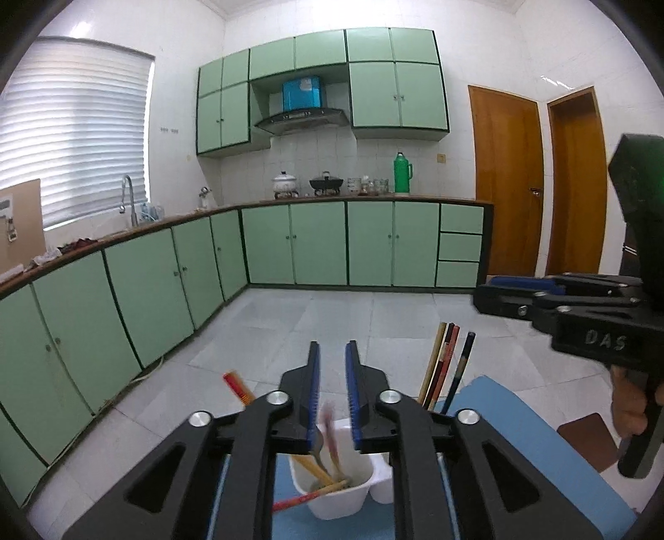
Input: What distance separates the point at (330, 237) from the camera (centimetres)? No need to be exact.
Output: About 204 cm from the camera.
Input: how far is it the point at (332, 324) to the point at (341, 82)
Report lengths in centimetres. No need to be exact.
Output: Close to 227 cm.
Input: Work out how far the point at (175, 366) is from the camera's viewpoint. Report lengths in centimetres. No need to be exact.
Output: I'd estimate 122 cm.
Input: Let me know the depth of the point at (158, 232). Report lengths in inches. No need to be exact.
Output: The camera is 46 in from the point at (158, 232).
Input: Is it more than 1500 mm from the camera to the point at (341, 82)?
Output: Yes
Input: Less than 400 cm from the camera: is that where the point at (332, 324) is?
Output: Yes
